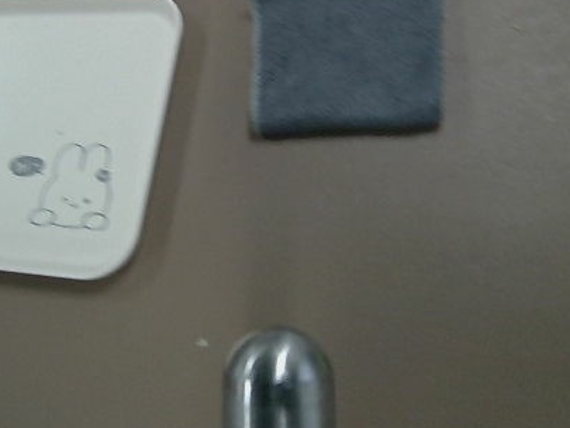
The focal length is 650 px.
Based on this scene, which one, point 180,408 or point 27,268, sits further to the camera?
point 27,268

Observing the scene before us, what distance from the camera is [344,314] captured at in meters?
0.39

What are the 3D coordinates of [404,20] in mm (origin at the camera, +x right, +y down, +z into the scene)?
(78, -126, 426)

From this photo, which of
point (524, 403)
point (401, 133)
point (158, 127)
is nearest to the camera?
point (524, 403)

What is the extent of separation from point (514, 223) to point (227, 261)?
171 mm

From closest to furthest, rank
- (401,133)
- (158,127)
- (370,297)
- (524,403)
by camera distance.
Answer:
(524,403) → (370,297) → (401,133) → (158,127)

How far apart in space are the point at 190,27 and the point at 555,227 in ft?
0.91

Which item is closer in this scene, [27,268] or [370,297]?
[370,297]

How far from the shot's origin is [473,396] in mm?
365

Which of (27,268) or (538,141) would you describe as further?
(27,268)

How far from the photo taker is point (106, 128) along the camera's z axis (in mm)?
454

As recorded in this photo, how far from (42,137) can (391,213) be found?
0.838 ft

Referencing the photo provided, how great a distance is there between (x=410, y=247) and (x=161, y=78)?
0.21 meters

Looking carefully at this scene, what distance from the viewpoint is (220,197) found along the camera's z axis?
0.42 meters

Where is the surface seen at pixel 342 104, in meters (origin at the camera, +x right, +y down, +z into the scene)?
(0.037, -0.070, 0.416)

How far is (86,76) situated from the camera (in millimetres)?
471

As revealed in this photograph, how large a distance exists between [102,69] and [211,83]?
0.09 m

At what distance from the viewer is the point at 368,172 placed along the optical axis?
41.2cm

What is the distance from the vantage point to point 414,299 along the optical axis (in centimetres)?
38.5

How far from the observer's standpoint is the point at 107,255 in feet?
1.39

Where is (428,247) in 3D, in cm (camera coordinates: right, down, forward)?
(8.3, 1.9, 39.2)

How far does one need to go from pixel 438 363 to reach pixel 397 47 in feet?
0.64

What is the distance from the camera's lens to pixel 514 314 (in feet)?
1.23
